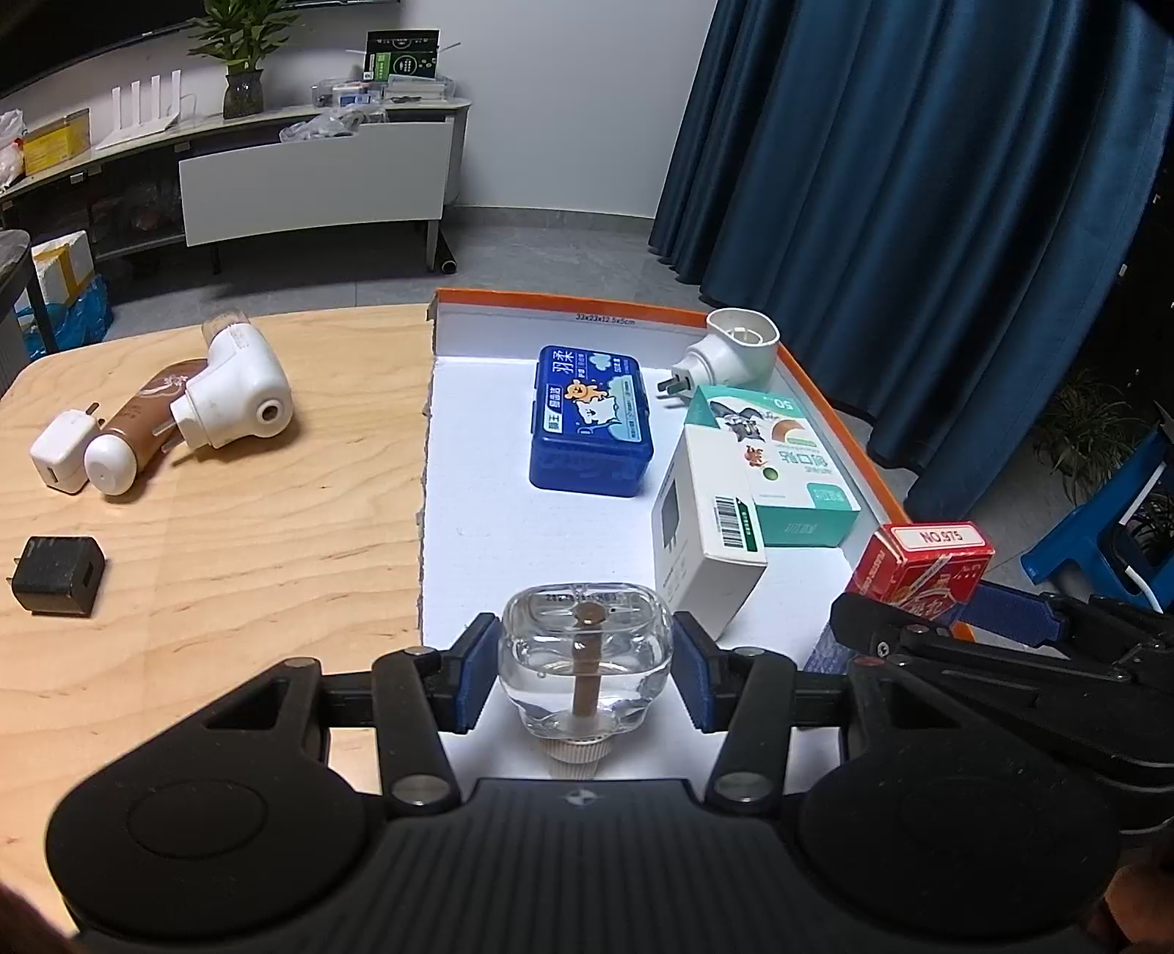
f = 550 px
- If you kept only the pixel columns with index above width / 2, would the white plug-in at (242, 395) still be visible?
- no
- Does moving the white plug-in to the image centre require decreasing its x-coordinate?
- no
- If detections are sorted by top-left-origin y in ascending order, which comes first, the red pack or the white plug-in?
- the white plug-in
